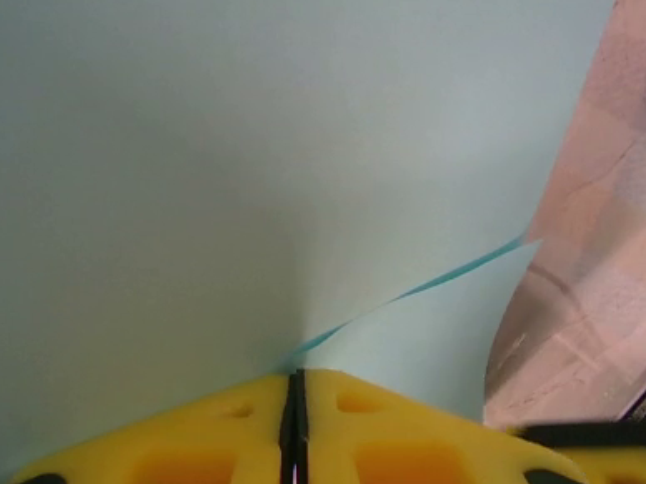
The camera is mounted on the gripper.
(1) Need the vertical delta between the gripper's pointing axis and the paper located at x=165, y=57 in end-effector coordinates. Answer in m.
Solution: up: 0.056 metres
(2) Is the paper located at x=165, y=57 left or right of the gripper, and by how much in m?
Solution: left: 0.011 metres
